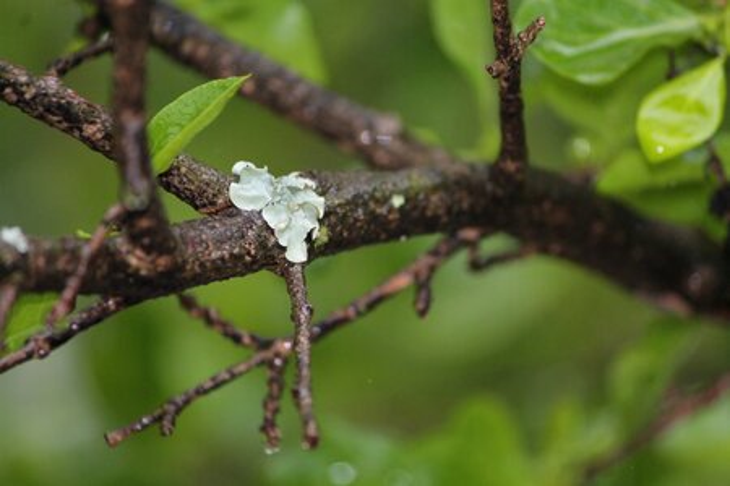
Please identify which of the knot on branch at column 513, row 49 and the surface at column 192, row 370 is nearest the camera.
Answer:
the knot on branch at column 513, row 49
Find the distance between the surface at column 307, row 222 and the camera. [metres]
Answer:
approximately 0.324 m
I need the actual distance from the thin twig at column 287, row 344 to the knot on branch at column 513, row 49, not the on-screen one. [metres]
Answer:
approximately 0.070 m
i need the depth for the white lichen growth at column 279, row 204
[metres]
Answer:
approximately 0.319 m
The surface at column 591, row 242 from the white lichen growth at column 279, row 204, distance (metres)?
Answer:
approximately 0.118 m
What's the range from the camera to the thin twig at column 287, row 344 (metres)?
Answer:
approximately 0.355 m
